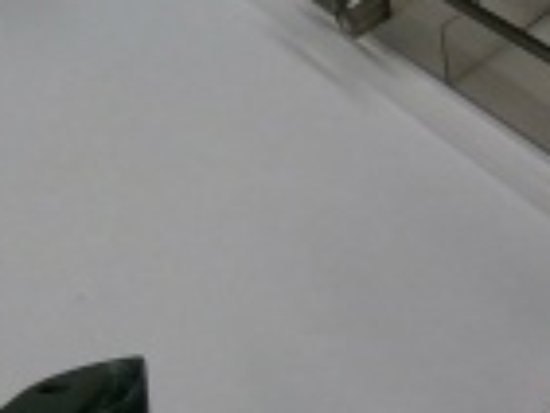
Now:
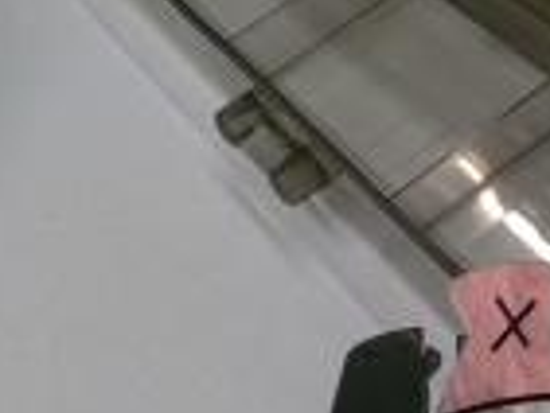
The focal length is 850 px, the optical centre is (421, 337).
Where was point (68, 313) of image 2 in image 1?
[133, 154]
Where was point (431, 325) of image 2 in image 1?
[496, 139]
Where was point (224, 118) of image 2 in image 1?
out of view
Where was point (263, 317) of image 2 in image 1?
[331, 143]
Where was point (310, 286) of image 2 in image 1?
[373, 116]
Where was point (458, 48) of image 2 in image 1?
out of view
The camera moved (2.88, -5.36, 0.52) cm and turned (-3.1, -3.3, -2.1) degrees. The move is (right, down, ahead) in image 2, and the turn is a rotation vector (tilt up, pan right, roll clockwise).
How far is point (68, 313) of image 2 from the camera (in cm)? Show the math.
Same point in image 1: (133, 154)
Lens distortion: small
Corrected for the turn = (133, 154) rotated by (3.1, 3.3, 2.1) degrees = (191, 99)
Parallax in y = 99 − 313 = -214 px
Pixels from centre = 99 − 337 = -238 px
Depth = (focal length × move down − pixels from centre × move ahead) ÷ parallax = (850 × (-5.36) − (-238) × 0.52) ÷ (-214) = (-4556 − (-123.76)) ÷ (-214) = -4432.24 ÷ (-214) = 20.7 cm
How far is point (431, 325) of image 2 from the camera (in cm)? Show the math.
Same point in image 1: (496, 139)
Lens distortion: small
Corrected for the turn = (496, 139) rotated by (3.1, 3.3, 2.1) degrees = (555, 92)
Parallax in y = 92 − 325 = -233 px
Pixels from centre = 92 − 337 = -245 px
Depth = (focal length × move down − pixels from centre × move ahead) ÷ parallax = (850 × (-5.36) − (-245) × 0.52) ÷ (-233) = (-4556 − (-127.4)) ÷ (-233) = -4428.6 ÷ (-233) = 19.0 cm
